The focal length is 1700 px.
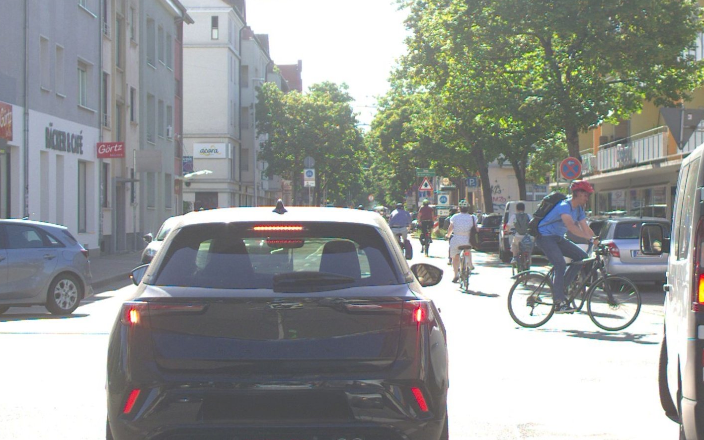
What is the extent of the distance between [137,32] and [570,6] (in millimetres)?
20176

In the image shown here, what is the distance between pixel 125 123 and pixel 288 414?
47340 millimetres

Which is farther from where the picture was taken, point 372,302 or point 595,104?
point 595,104

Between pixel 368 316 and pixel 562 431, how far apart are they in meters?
3.89

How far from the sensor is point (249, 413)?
8215 mm

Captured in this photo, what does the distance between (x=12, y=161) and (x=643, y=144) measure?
3801cm

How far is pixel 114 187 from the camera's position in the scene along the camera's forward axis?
51332 mm

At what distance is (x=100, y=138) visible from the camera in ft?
161

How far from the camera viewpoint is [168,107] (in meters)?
65.5

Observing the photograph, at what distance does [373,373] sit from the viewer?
825 cm

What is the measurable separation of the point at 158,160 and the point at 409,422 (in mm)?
51692

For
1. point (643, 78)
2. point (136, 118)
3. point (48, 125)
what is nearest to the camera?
point (48, 125)

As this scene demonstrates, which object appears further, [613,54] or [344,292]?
[613,54]

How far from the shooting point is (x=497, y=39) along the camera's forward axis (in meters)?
43.1

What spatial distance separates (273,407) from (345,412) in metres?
0.35

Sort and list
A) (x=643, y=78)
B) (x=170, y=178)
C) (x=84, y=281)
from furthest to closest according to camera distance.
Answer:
(x=170, y=178) > (x=643, y=78) > (x=84, y=281)

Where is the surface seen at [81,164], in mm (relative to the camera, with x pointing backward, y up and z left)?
(-45898, 1482, 7274)

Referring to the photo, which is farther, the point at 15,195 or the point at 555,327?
the point at 15,195

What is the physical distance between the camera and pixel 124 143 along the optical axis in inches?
2000

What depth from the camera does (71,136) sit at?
4439 cm

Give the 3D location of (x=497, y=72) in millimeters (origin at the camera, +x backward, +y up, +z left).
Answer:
(-47302, 4079, -4044)

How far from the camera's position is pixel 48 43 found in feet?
136

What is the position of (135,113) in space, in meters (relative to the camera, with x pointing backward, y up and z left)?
(-57.59, 3.58, 7.29)
